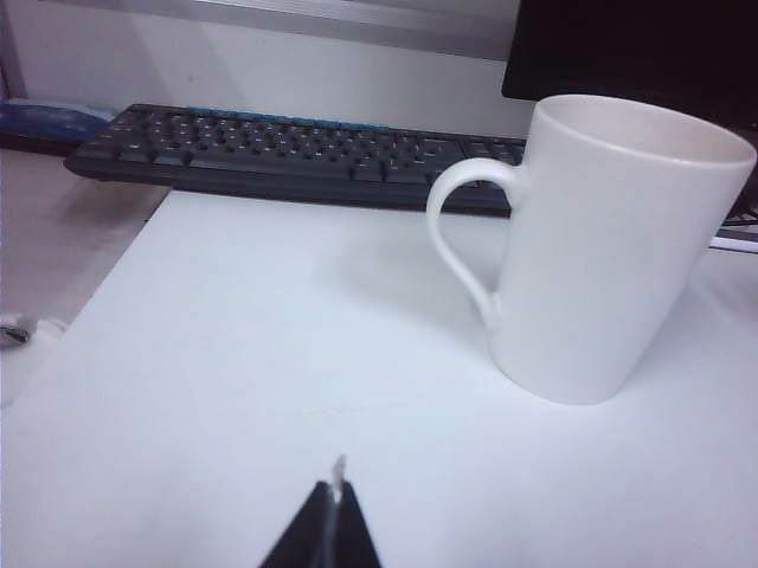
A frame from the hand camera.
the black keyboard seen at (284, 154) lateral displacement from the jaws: left: 7 cm
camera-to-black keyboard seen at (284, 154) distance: 42 cm
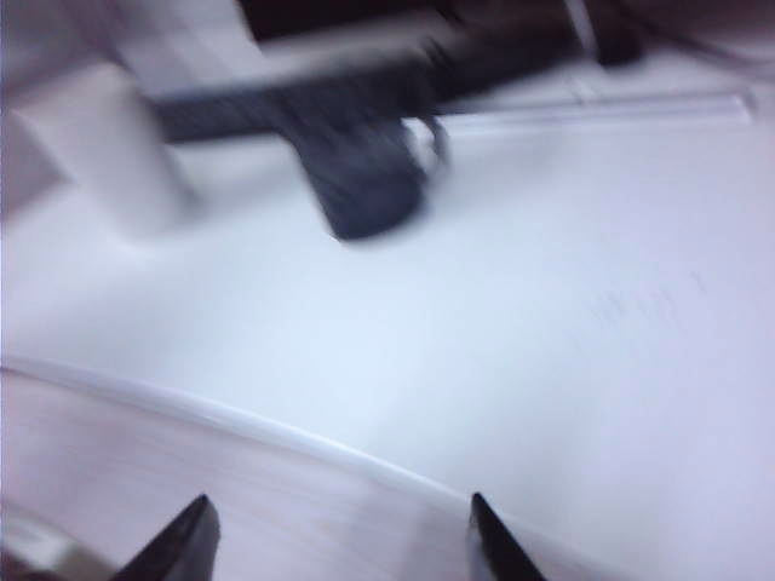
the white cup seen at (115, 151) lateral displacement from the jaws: left: 21 cm
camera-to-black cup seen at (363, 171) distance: 34 cm
